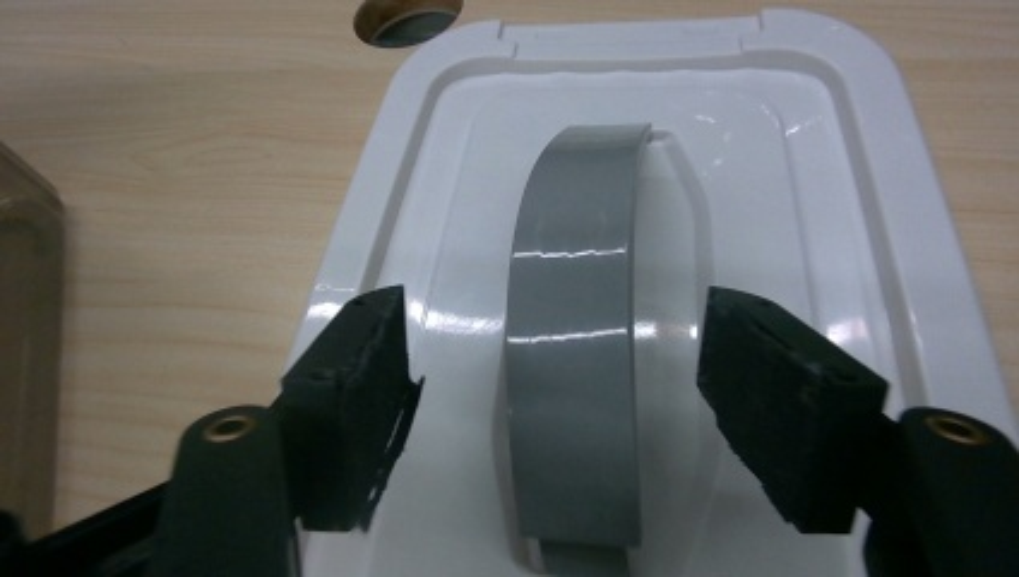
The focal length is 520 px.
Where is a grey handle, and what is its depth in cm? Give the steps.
Position in the image: (575, 349)
Opposite edges: (505, 338), (633, 340)
Size in pixels = √((633 - 505)² + (340 - 338)²) = 128 px
Real size ≈ 2.4 cm
Depth = focal length · real size / size in pixels = 520 · 2.4 / 128 = 9.8 cm
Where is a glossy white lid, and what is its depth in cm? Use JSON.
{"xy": [866, 241], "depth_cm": 14.8}
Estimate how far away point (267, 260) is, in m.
0.17
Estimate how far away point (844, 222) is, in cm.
15.2
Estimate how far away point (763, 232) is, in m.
0.15
